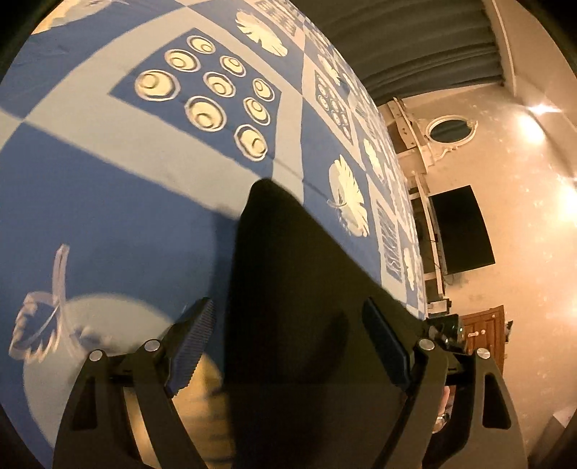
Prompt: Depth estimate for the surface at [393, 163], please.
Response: 38.1 inches

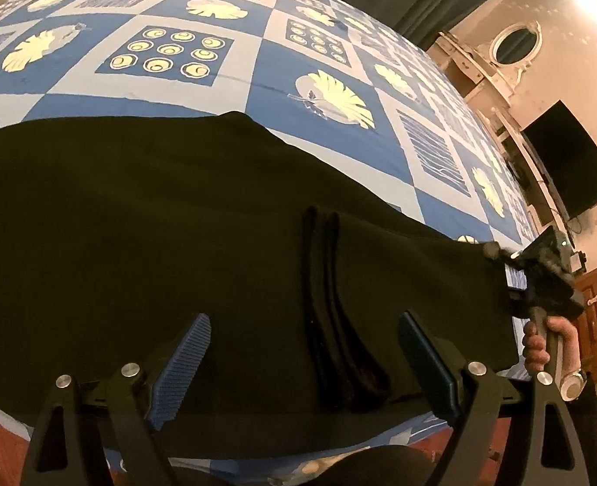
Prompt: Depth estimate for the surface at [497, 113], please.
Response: 59.5 inches

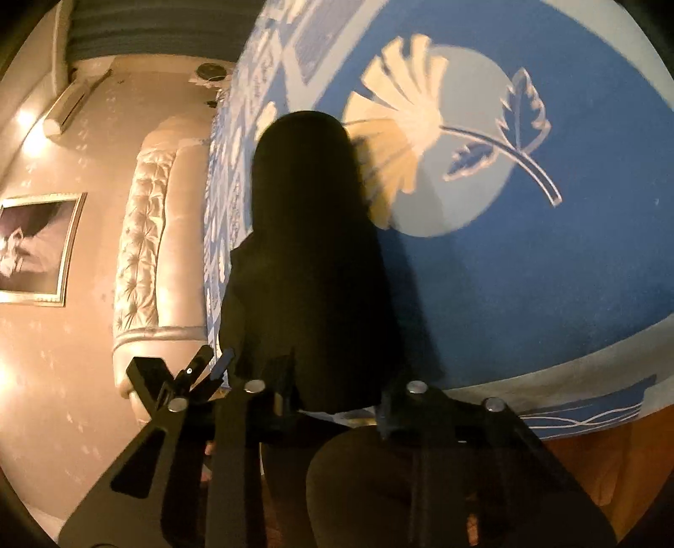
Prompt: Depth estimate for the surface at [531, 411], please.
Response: 2.6 inches

